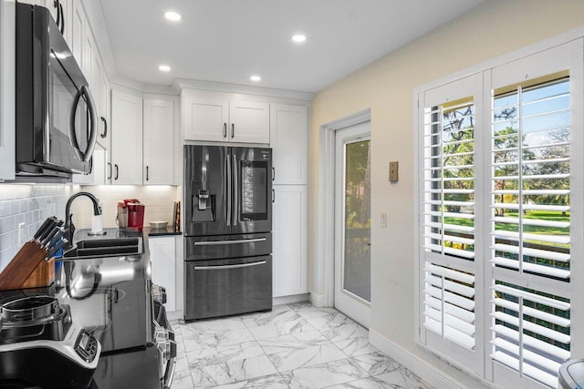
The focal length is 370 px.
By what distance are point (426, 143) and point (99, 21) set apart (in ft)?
7.46

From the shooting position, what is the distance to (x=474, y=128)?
213cm

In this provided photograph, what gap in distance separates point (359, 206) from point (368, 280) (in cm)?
73

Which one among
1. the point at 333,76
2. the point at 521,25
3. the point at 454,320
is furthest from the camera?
the point at 333,76

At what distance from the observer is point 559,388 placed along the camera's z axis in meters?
1.14

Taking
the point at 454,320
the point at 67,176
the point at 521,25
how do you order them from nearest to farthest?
the point at 67,176, the point at 521,25, the point at 454,320

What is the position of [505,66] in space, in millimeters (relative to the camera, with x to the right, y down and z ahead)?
(1149, -686, 1978)

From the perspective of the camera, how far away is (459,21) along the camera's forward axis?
2266 millimetres

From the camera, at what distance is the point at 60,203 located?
279 cm

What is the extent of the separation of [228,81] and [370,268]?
91.0 inches

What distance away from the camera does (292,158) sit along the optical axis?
13.5 ft

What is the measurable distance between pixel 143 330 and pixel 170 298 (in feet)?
9.07

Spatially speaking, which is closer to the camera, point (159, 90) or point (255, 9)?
point (255, 9)

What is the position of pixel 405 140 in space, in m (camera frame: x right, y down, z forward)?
(0.83, -0.39, 2.70)

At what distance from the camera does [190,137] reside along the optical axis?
365 cm

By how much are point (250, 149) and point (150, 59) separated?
4.02 feet

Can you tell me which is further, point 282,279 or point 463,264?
point 282,279

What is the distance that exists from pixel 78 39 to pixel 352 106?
2.26 meters

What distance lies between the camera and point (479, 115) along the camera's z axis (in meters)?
2.11

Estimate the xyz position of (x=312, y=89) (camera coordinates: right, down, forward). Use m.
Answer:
(0.22, -1.14, 4.00)

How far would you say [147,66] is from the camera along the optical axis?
3.27 metres

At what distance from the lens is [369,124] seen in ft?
11.3

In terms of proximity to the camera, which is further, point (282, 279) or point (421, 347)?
point (282, 279)
